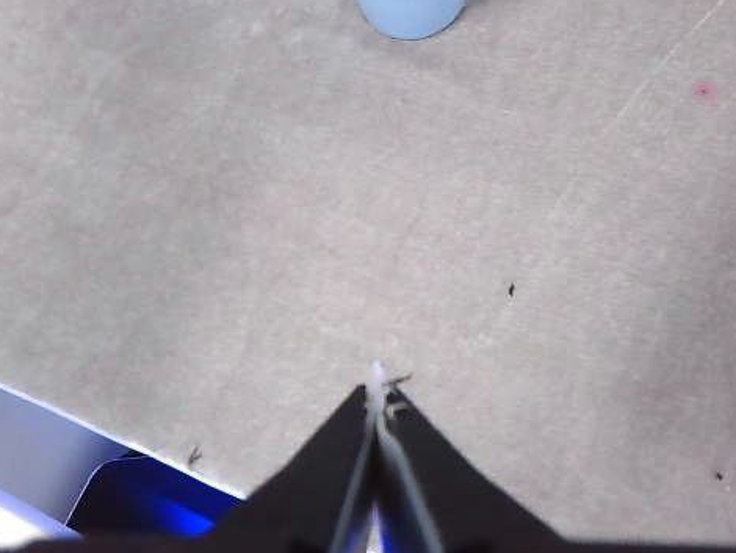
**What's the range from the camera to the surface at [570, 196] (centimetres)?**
It's about 32.7 centimetres away.

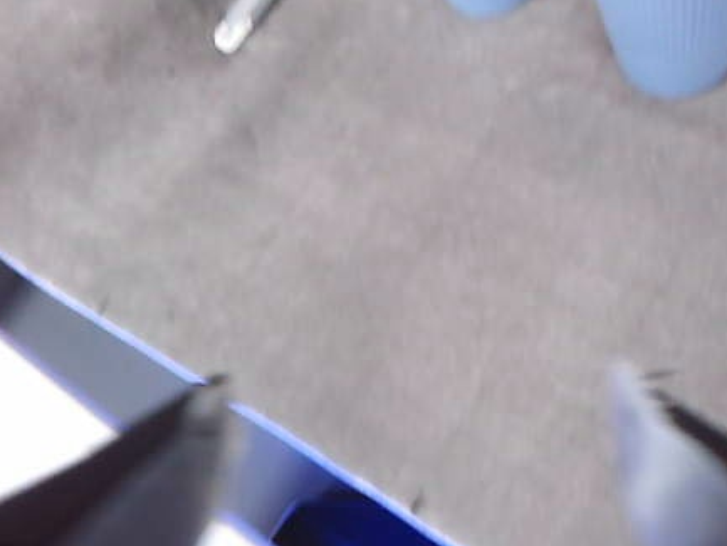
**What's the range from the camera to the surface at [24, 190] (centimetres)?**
It's about 50.5 centimetres away.

